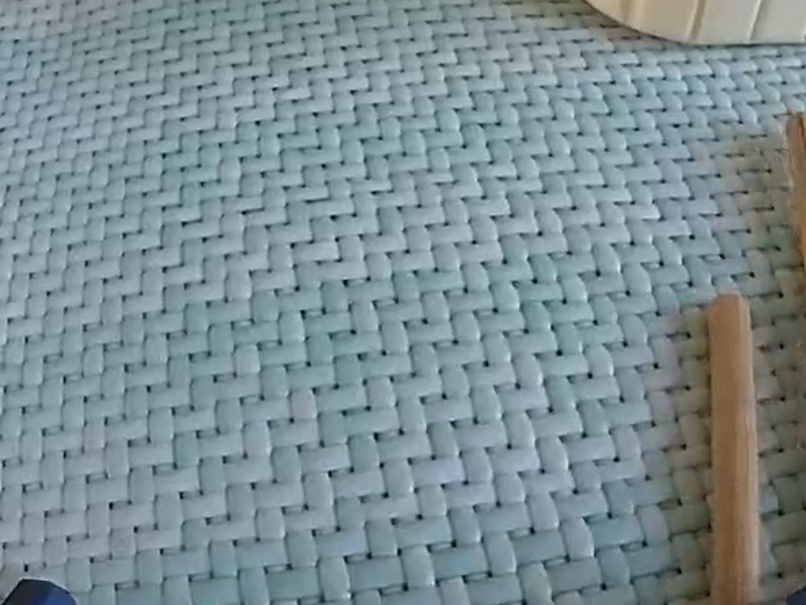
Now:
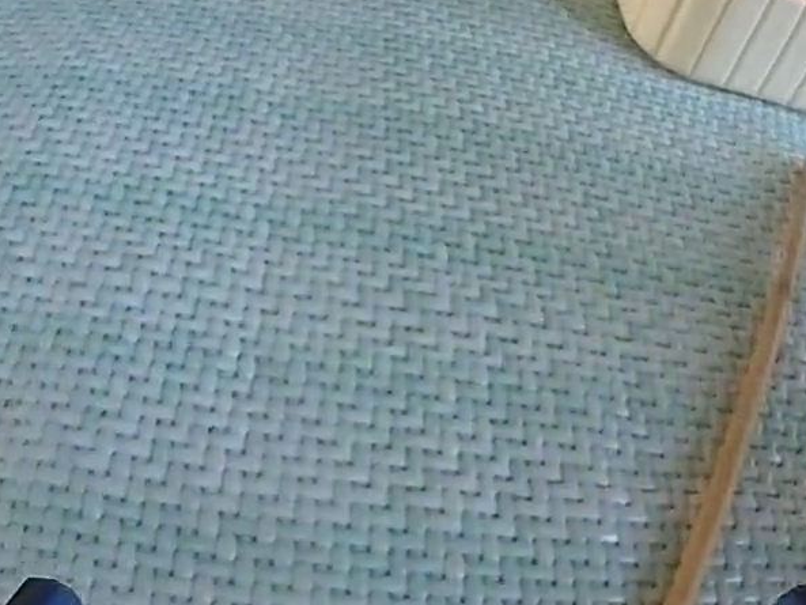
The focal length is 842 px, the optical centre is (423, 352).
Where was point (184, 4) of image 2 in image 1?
out of view
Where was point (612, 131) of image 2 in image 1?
[581, 206]
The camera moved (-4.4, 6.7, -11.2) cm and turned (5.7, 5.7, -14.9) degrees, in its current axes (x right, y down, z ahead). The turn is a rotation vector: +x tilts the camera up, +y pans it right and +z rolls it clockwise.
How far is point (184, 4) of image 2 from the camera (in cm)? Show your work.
In image 1: out of view, so can't triangulate
Depth ≈ 25.8 cm
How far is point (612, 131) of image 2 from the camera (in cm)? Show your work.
In image 1: (581, 206)
Lens distortion: too large to triangulate
Depth ≈ 26.3 cm
